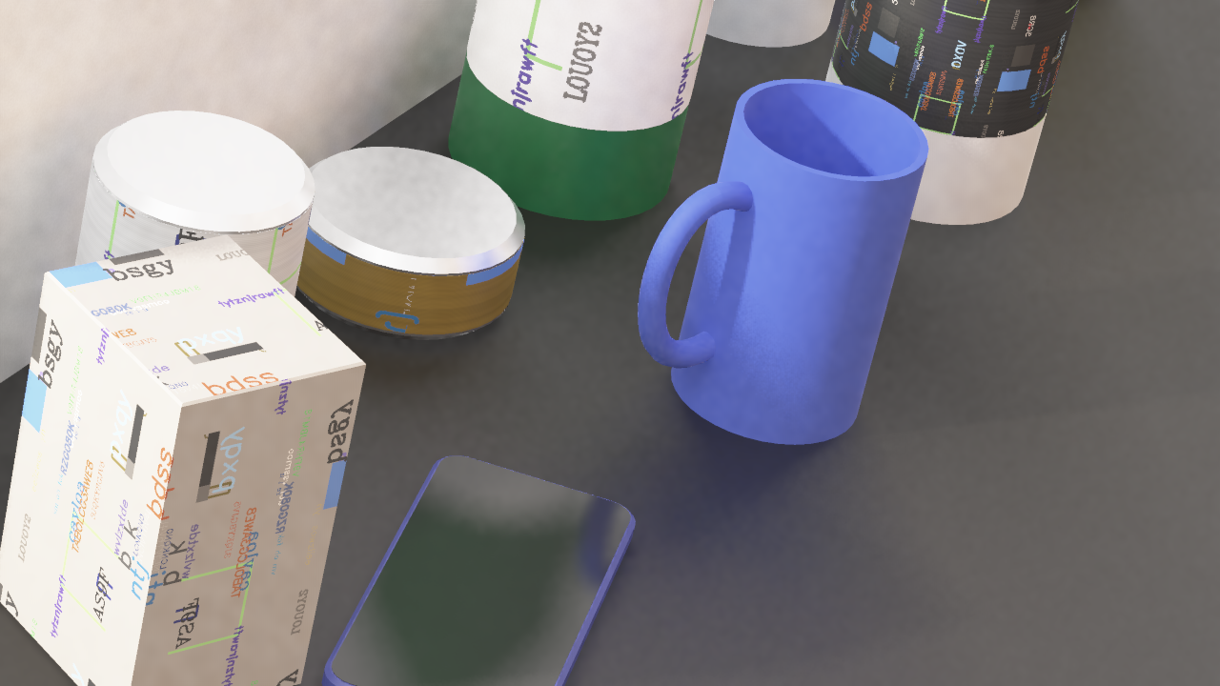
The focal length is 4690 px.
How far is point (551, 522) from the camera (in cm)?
159.5
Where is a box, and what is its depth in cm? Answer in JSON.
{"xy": [176, 471], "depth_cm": 141.2}
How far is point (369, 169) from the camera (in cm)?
171.9
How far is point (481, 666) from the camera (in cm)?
151.7
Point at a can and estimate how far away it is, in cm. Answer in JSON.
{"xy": [409, 244], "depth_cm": 167.9}
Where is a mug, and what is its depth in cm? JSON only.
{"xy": [788, 261], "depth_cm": 164.3}
